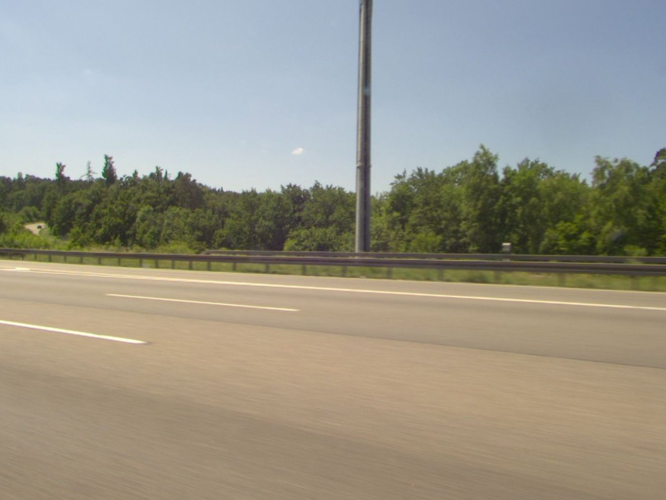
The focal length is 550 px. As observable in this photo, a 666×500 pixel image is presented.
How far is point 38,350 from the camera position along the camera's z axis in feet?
23.2

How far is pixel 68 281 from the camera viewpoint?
55.3 feet

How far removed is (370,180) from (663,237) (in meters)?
24.8

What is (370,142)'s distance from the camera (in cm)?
5146

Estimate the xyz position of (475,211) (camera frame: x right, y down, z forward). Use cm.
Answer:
(1372, -361, 5342)

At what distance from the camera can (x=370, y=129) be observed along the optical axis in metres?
51.4

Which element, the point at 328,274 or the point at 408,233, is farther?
the point at 408,233

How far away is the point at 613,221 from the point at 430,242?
15.9m

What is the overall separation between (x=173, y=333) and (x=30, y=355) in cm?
202

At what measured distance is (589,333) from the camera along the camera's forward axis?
8473mm

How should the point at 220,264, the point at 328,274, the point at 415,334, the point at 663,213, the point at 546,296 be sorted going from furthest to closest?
the point at 663,213 > the point at 220,264 > the point at 328,274 > the point at 546,296 > the point at 415,334

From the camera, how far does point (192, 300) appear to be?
40.3 ft

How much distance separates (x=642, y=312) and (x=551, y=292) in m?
4.29

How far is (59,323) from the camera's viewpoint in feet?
29.4

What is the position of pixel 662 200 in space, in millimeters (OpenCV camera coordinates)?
(27617, -4013, 46797)

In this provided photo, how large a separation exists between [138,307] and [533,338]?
24.3 feet

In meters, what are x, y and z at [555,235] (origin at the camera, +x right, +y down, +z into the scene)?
(19.28, -1.25, 48.21)

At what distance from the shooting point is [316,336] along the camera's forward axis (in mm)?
8017

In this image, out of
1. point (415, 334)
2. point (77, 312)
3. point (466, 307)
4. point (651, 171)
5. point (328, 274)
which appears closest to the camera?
point (415, 334)

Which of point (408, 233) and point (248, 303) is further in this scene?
point (408, 233)

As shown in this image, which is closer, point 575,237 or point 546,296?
point 546,296

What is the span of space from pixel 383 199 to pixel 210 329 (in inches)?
2018

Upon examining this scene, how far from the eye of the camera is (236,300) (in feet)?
40.4
